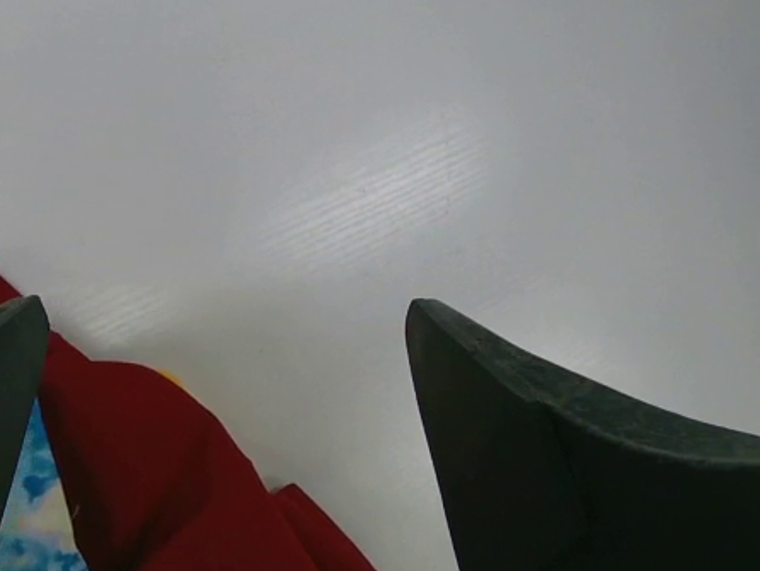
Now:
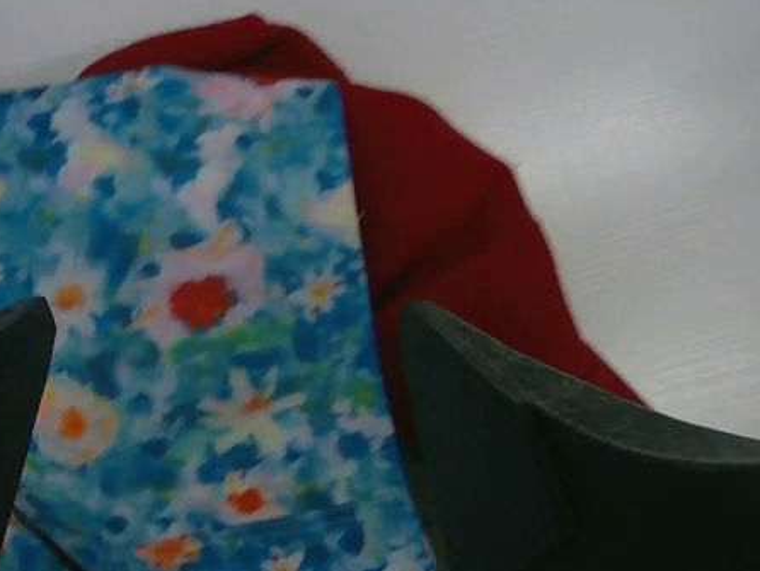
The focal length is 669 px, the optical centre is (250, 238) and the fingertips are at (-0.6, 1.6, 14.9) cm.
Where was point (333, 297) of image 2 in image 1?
out of view
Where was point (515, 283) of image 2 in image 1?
[241, 533]
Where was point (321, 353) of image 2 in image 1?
out of view
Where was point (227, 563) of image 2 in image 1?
out of view
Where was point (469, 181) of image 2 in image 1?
[183, 437]
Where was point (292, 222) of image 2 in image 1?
[6, 539]
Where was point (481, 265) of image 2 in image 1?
[205, 524]
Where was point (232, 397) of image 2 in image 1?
out of view
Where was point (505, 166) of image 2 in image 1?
[213, 415]
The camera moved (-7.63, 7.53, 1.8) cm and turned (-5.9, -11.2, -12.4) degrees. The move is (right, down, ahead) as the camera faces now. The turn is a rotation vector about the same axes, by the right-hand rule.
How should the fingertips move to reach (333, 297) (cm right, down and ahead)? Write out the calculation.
Match in image 1: out of view, so can't triangulate
Depth: about 25.3 cm
Right of the camera = (x - centre x) * depth / focal length = (333 - 250) * 25.3 / 669 = 3.1 cm
Down from the camera = (y - centre y) * depth / focal length = (297 - 238) * 25.3 / 669 = 2.2 cm
Offset = (right, down, depth) - fingertips = (3.1, 2.2, 25.3) - (-0.6, 1.6, 14.9) = (3.7, 0.6, 10.4) cm
Between the fingers? no
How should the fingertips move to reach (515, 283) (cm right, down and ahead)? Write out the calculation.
Match in image 1: (241, 533)
Lens distortion: small
With the camera's turn undone = (241, 533) rotated by (5.9, 11.2, 12.4) degrees = (315, 462)
Disparity in x = 315 - 515 = -200 px
Pixels from centre = 315 - 250 = 65 px
Depth = (focal length * move right - pixels from centre * move ahead) / disparity = (669 * (-7.63) - 65 * 1.8) / (-200) = (-5104.47 - 117) / (-200) = -5221.47 / (-200) = 26.1 cm
Right of the camera = (x - centre x) * depth / focal length = (515 - 250) * 26.1 / 669 = 10.3 cm
Down from the camera = (y - centre y) * depth / focal length = (283 - 238) * 26.1 / 669 = 1.8 cm
Offset = (right, down, depth) - fingertips = (10.3, 1.8, 26.1) - (-0.6, 1.6, 14.9) = (10.9, 0.2, 11.2) cm
Between the fingers? no
